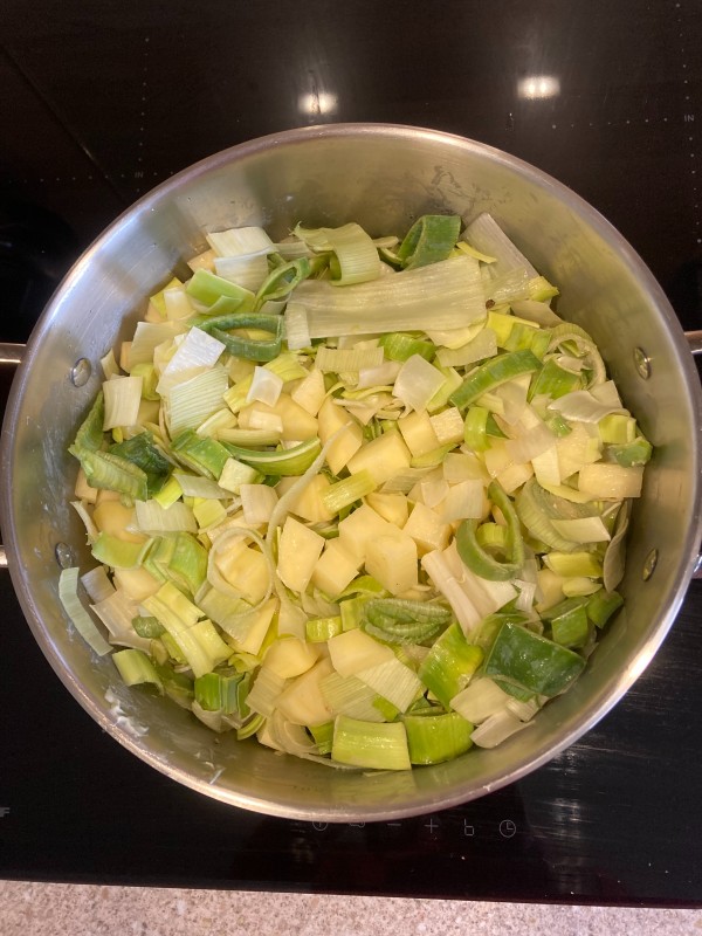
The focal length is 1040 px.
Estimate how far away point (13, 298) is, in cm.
48.9
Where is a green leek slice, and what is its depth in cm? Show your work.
Position in the image: (532, 661)
Edges: (490, 648), (578, 675)
Apparent span = √((578 - 490)² + (675 - 648)²) = 92 px
Physical span ≈ 3.5 cm
Distance from the camera = focal length × physical span / apparent span = 1040 × 3.5 / 92 = 39.6 cm
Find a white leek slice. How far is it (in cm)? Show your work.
Position in the image: (396, 301)
Edges: (286, 315), (480, 289)
Apparent span = √((480 - 286)² + (315 - 289)²) = 196 px
Physical span ≈ 8.2 cm
Distance from the camera = focal length × physical span / apparent span = 1040 × 8.2 / 196 = 43.5 cm
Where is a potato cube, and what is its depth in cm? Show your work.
Position in the image: (297, 553)
Edges: (295, 591), (300, 522)
Apparent span = √((300 - 295)² + (591 - 522)²) = 69 px
Physical span ≈ 2.8 cm
Distance from the camera = focal length × physical span / apparent span = 1040 × 2.8 / 69 = 42.2 cm
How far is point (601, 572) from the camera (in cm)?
41.7
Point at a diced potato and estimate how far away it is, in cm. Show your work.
Position in the image: (343, 439)
Edges: (329, 397), (345, 465)
Apparent span = √((345 - 329)² + (465 - 397)²) = 70 px
Physical span ≈ 2.9 cm
Distance from the camera = focal length × physical span / apparent span = 1040 × 2.9 / 70 = 43.1 cm
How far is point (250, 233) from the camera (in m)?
0.444
